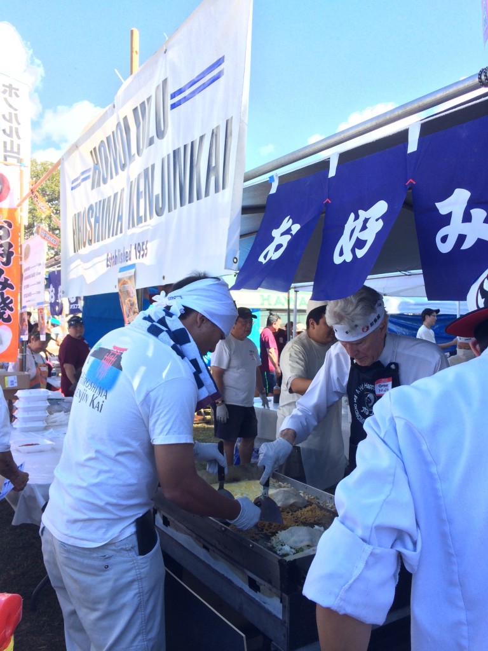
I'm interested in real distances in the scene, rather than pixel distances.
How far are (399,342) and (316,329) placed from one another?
1435 mm

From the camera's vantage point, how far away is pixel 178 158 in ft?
9.71

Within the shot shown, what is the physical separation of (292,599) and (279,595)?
5 centimetres

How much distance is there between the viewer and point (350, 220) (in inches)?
81.4

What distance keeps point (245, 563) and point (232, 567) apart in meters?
0.15

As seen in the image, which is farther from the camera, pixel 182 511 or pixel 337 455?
pixel 337 455

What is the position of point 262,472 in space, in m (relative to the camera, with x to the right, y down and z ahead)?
(0.10, 0.80, 2.58)

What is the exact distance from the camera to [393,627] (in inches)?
59.0

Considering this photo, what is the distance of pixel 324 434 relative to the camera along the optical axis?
3154 millimetres

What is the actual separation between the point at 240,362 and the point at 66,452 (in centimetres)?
360

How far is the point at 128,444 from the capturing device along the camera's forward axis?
1562 mm

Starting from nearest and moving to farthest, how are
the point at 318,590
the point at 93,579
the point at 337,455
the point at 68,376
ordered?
the point at 318,590
the point at 93,579
the point at 337,455
the point at 68,376

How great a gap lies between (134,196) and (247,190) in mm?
947

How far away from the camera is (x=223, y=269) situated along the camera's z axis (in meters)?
2.38

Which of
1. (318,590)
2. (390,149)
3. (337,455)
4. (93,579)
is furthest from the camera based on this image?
(337,455)

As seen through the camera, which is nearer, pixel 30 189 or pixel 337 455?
pixel 337 455

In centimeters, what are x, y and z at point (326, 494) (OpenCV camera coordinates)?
(38, 77, 216)

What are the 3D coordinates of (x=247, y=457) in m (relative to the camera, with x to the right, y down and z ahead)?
(0.04, 1.52, 5.46)

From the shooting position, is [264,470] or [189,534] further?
[264,470]

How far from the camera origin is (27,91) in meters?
6.60

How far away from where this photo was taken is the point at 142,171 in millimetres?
3479

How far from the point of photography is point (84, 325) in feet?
17.1

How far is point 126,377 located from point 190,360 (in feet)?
0.75
